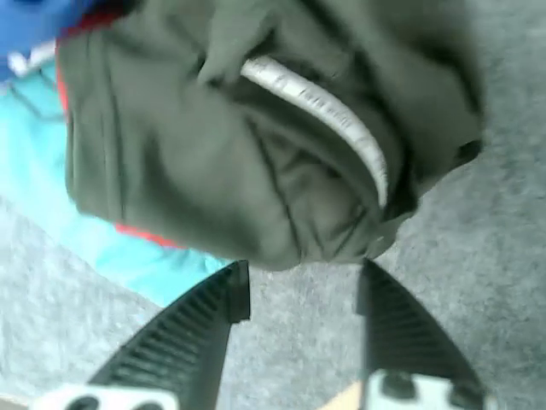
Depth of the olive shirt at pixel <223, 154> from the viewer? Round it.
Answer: Roughly 7 in from the viewpoint.
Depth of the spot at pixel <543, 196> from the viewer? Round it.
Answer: Roughly 9 in from the viewpoint.
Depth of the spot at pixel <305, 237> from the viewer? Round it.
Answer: Roughly 7 in from the viewpoint.
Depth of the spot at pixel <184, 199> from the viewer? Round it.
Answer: Roughly 7 in from the viewpoint.
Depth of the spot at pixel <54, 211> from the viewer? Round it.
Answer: Roughly 8 in from the viewpoint.
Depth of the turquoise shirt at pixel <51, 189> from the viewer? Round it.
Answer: Roughly 8 in from the viewpoint.
